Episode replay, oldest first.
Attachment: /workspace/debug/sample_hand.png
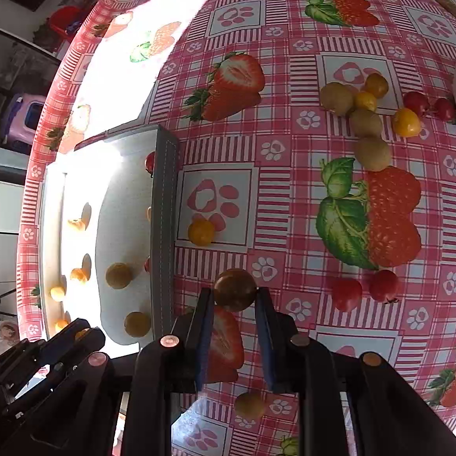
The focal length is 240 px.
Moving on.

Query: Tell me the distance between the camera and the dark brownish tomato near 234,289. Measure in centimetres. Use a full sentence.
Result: The distance from the camera to the dark brownish tomato near 234,289 is 11.6cm.
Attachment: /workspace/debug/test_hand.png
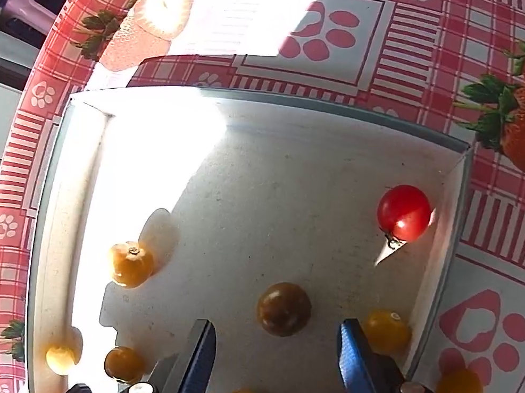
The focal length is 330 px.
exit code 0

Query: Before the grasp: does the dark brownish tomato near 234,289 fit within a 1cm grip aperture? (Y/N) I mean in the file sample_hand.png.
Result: N
